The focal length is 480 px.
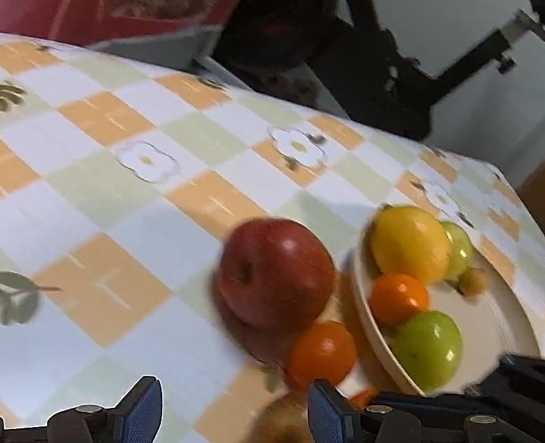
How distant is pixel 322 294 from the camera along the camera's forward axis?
0.805ft

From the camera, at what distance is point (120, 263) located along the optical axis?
0.25 m

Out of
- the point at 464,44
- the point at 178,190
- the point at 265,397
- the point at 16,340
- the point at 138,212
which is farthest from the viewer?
the point at 464,44

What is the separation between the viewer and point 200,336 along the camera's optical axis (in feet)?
0.81

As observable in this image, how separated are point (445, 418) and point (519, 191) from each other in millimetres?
868

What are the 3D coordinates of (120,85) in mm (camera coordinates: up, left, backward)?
(116, 124, -375)

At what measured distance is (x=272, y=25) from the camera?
1.34 meters

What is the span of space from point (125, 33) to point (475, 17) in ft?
3.36

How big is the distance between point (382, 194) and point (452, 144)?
119.3 cm

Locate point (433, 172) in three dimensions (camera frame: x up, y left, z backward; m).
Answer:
(0.061, -0.192, -0.546)

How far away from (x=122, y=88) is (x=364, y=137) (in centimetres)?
26.9

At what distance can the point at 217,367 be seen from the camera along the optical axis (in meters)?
0.24

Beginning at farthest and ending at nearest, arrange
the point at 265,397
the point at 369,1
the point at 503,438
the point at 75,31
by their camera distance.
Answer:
the point at 369,1 → the point at 75,31 → the point at 265,397 → the point at 503,438

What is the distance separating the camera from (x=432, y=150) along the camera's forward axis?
606 mm

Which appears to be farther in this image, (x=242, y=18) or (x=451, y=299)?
(x=242, y=18)

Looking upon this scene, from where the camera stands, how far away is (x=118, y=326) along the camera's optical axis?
227mm

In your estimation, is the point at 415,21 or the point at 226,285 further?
the point at 415,21

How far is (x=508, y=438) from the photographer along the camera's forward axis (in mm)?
82

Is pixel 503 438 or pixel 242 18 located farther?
pixel 242 18

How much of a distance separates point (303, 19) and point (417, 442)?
135.8 cm

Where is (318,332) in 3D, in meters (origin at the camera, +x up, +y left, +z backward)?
(-0.058, -0.025, -0.249)

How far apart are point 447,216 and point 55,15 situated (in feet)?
2.51

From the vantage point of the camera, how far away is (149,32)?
1064mm
